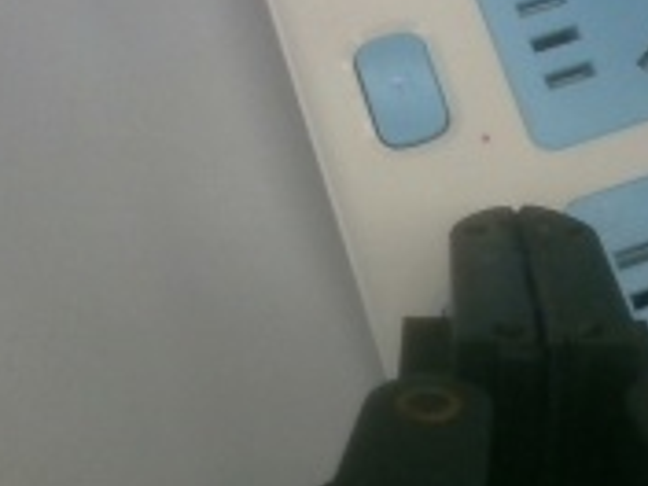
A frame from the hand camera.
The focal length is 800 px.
What's the distance from my viewpoint to pixel (462, 473)? Answer in a sentence. The camera is separated from pixel (462, 473) by 6.2 centimetres.
Pixel (399, 156): more than 5.9 centimetres from the lens or not? Answer yes or no. Yes.
what is distance of pixel (414, 347) to the camera
Answer in a sentence. The z-distance from the camera to pixel (414, 347) is 8.6 centimetres.
What's the 3D distance pixel (432, 417) to pixel (138, 252)? Answer in a sentence. Measured in 3D, the distance from pixel (432, 417) to pixel (138, 252) is 9.7 centimetres.
What's the extra depth of pixel (138, 252) beyond pixel (432, 417)? Answer in a sentence. Pixel (138, 252) is more remote from the camera than pixel (432, 417) by 8.6 centimetres.
Need the farther of pixel (601, 469) and pixel (208, 171) from the camera. Answer in a sentence. Between pixel (601, 469) and pixel (208, 171), the more distant from the lens is pixel (208, 171).
Measure how far pixel (414, 347) and pixel (601, 469) are from each other. Answer in a sentence. The distance from pixel (414, 347) to pixel (601, 469) is 2.3 centimetres.
